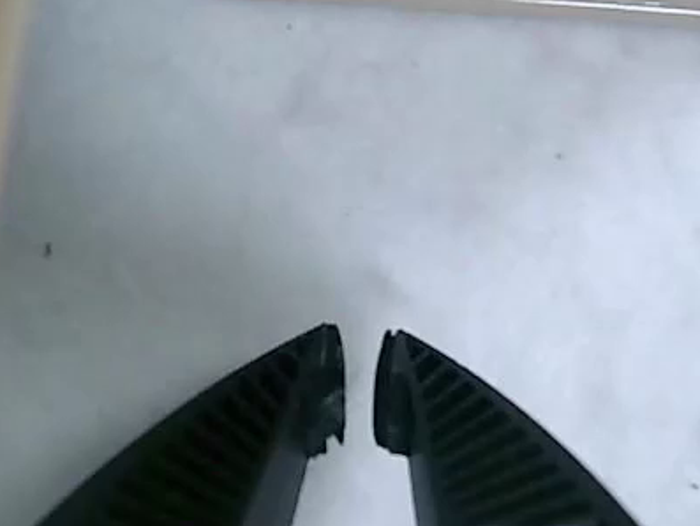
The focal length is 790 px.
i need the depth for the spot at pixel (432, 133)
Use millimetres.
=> 171 millimetres
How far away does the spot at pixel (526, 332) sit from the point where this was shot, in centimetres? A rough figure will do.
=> 17 centimetres
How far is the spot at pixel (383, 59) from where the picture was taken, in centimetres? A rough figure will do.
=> 17 centimetres
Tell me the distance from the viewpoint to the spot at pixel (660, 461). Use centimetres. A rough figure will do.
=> 17 centimetres
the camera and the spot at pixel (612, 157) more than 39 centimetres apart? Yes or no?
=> no
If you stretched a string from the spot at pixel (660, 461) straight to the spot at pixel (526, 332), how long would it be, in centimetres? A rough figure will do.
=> 4 centimetres
